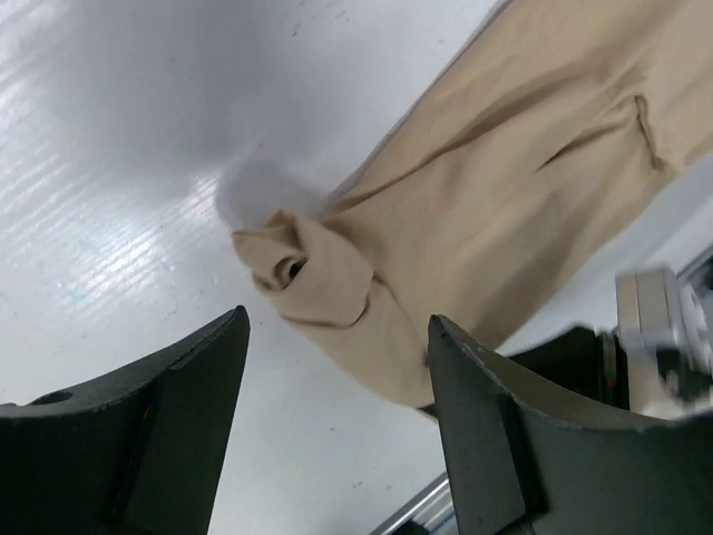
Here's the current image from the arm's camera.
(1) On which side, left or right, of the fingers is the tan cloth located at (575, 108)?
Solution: right
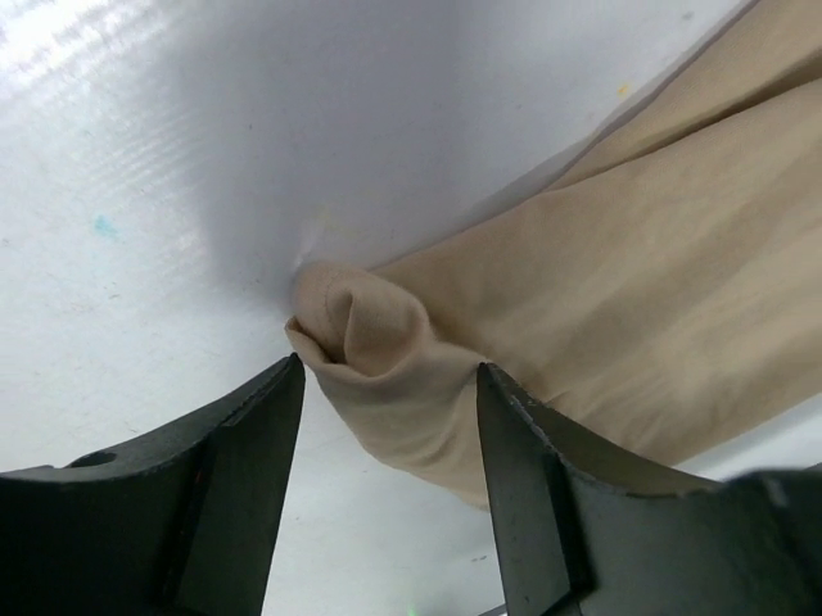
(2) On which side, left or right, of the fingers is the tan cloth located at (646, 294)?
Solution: right
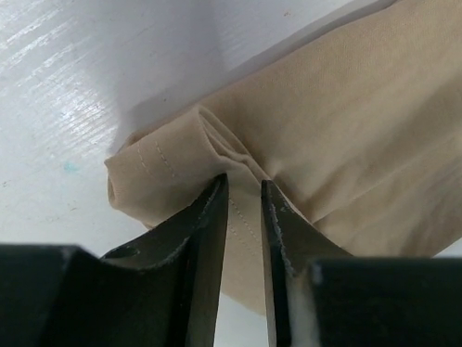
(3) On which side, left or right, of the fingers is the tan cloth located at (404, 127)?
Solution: right
